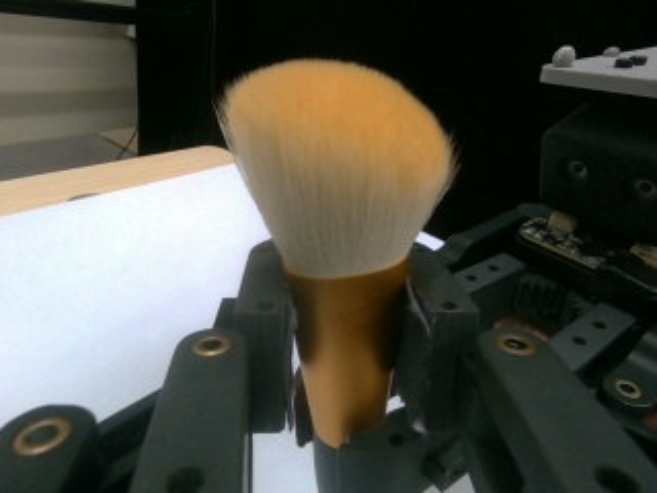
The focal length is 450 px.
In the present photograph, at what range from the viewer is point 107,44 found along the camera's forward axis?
4.904 feet

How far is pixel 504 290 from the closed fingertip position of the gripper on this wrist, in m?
0.069

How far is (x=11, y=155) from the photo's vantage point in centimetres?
144.3

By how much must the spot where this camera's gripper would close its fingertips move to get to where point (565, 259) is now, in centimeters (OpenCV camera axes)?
(7.4, -0.3, 3.3)

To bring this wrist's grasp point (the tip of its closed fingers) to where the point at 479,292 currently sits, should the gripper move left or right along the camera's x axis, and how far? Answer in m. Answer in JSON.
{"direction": "right", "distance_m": 0.046}

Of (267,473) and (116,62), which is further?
(116,62)

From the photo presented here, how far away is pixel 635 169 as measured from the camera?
0.132 m

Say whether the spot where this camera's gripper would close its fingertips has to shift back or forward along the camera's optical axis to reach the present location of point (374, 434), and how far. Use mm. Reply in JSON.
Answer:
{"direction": "back", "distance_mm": 21}

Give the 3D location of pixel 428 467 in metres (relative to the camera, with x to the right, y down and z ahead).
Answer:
(0.022, 0.050, 0.103)

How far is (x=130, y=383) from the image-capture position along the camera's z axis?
250mm

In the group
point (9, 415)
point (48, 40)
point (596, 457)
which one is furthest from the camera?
point (48, 40)

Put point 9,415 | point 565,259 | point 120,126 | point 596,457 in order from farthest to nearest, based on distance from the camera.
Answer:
point 120,126 → point 9,415 → point 565,259 → point 596,457

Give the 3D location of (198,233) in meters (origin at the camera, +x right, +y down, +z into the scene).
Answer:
(-0.121, -0.012, 0.406)

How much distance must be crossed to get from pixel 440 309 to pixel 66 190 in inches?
18.91

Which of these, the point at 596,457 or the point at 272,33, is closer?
the point at 596,457

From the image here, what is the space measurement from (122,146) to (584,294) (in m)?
2.023

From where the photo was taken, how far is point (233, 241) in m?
0.410

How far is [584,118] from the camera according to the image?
145 millimetres

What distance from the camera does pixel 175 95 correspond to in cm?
131.2

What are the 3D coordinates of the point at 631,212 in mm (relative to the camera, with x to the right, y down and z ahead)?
(90, -10, 140)

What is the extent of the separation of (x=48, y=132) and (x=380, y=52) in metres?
1.149

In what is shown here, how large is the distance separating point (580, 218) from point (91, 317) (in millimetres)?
279

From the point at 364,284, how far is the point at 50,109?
1.716 m

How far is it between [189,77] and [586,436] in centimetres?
143.3

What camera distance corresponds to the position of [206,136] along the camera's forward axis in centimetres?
144.9

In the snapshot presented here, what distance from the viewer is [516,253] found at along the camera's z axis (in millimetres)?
162
